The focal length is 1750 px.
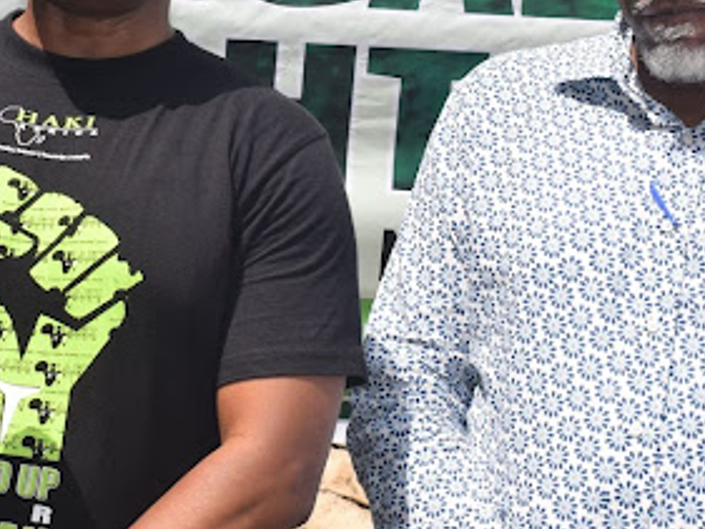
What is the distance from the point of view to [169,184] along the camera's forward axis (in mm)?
2353

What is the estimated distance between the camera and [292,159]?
2410 mm

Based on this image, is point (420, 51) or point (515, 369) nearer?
point (515, 369)

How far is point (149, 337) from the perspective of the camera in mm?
2318

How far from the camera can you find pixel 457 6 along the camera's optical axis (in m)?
4.46

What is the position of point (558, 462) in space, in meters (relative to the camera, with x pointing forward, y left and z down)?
(2.46, -0.28, 0.27)

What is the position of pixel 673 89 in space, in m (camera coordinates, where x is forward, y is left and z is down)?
(2.71, -0.49, -0.27)

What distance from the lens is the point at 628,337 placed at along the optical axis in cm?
249

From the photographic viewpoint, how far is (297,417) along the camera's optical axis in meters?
2.29

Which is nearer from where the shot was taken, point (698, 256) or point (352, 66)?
point (698, 256)

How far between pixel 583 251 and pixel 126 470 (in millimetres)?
721

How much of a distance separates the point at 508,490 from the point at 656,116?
23.6 inches

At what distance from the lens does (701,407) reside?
2.45 m

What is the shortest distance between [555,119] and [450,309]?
0.33 metres

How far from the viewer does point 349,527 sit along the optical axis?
5.12 metres

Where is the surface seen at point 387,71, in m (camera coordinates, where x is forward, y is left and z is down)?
(4.44, -0.09, -0.49)

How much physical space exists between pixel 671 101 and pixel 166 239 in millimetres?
853

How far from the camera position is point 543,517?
2460 millimetres

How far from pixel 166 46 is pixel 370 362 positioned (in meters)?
0.56

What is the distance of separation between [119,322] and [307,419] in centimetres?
28

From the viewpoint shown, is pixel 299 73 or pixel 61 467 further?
pixel 299 73
